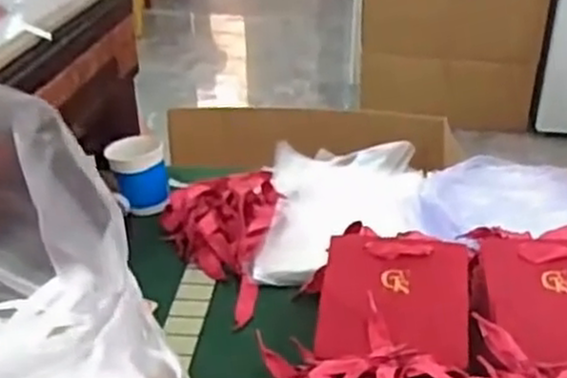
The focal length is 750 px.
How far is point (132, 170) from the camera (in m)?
0.903
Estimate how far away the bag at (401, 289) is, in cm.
74.4
